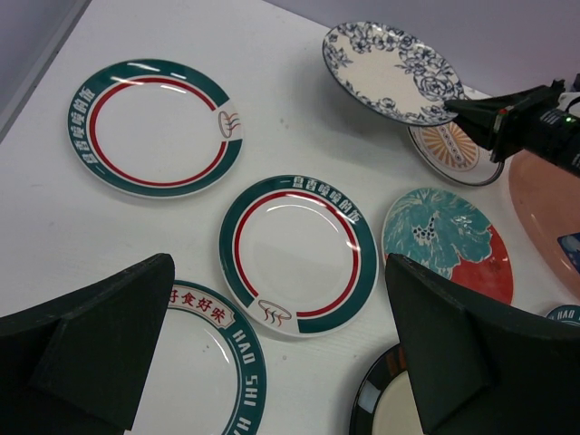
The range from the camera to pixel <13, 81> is 41.7 centimeters.
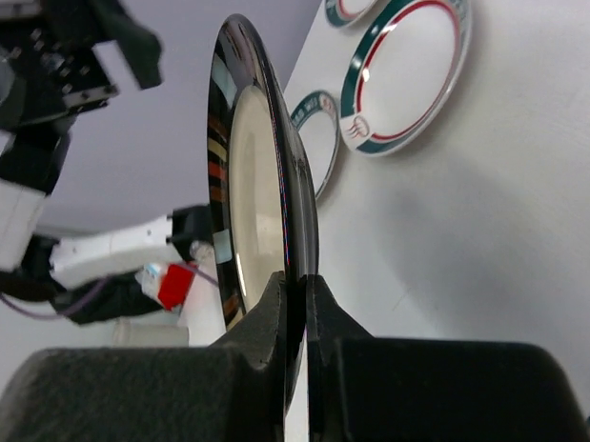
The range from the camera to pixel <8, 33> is 31.1 centimeters.
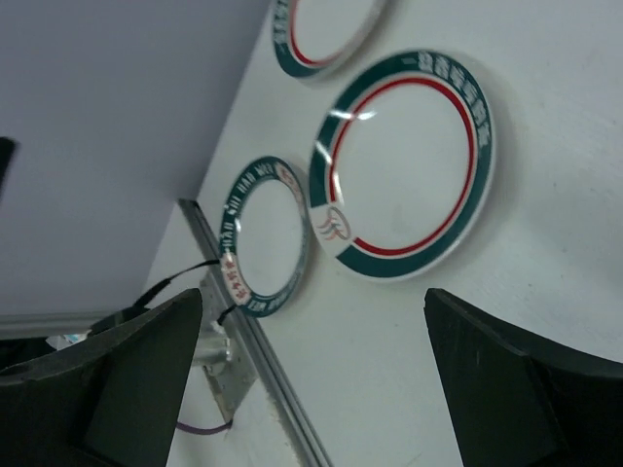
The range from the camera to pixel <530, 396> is 7.5 centimeters.
